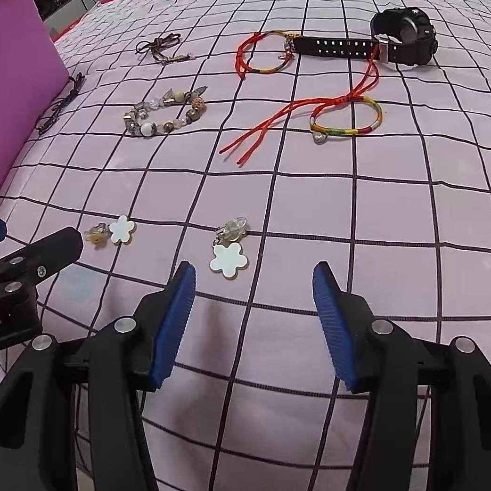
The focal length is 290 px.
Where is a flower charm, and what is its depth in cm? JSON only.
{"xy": [229, 259], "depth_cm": 15.1}
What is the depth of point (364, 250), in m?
0.140
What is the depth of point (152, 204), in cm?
18.4
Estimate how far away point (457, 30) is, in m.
0.247
